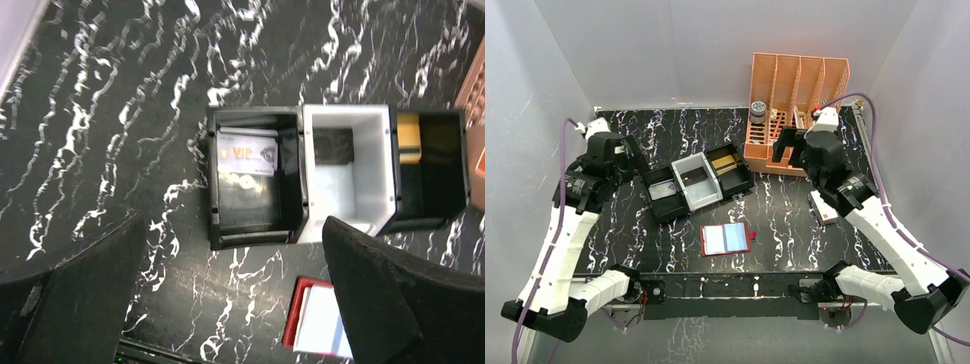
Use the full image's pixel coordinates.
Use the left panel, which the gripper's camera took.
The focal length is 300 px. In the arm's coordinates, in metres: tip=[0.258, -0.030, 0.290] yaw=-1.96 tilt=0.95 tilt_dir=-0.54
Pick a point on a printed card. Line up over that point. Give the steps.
Printed card: pixel (246, 156)
Where the gripper would land: (198, 208)
Offset right in the image ≈ 0.067 m
Offset up in the image ≈ 0.076 m
Image right, in the arm's axes = (cos(yaw), sin(yaw)) = (cos(-1.96), sin(-1.96)) = (-0.379, -0.925)
Image up, in the arm's axes = (-sin(yaw), cos(yaw)) = (0.925, -0.379)
Move = offset right * image right + offset up * image up = 0.067 * (-0.379, -0.925) + 0.076 * (0.925, -0.379) = (0.045, -0.091) m
New position = tip + move = (0.258, -0.030) + (0.045, -0.091) = (0.303, -0.121) m
Distance to move = sqrt(0.045^2 + (-0.091)^2) = 0.102 m
Lined up before the move (within 0.02 m)? 0.102 >= 0.02, so no
